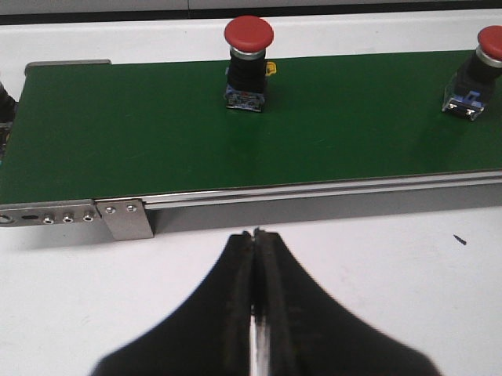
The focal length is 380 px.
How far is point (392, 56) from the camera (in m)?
0.40
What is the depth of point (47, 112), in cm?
33.5
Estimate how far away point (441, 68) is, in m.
0.39
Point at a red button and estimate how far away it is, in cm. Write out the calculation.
Location: (248, 33)
Opposite edges: (224, 34), (273, 34)
Size in the image = 273 - 224 = 49 px
True size ≈ 3.7 cm
Depth = focal length × true size / size in the image = 380 × 3.7 / 49 = 28.7 cm
